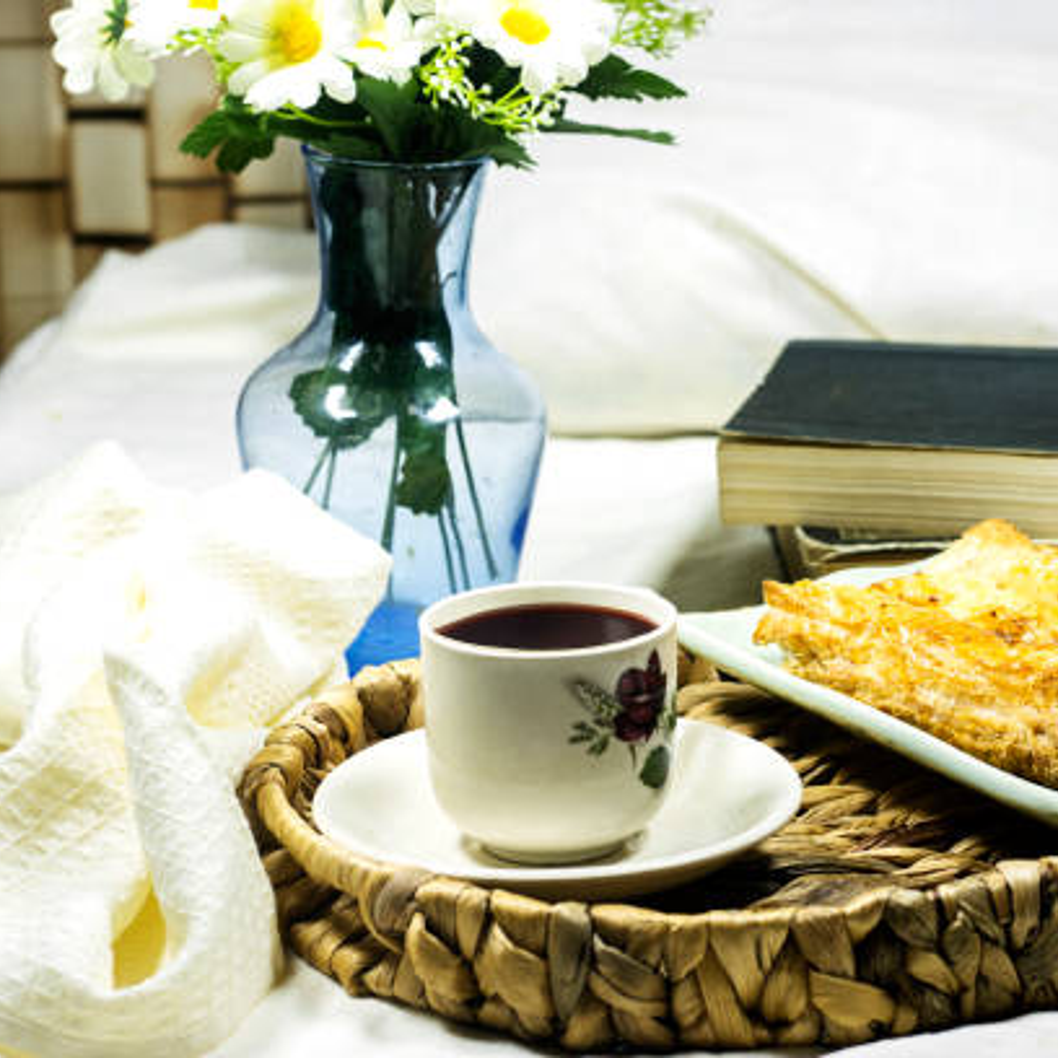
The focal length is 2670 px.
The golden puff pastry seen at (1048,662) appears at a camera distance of 75 cm.
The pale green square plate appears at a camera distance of 71 cm.
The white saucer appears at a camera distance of 72 cm.
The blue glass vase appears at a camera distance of 90 cm.
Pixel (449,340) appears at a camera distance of 91 cm.
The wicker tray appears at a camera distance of 71 cm.
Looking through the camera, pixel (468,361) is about 92 cm away.
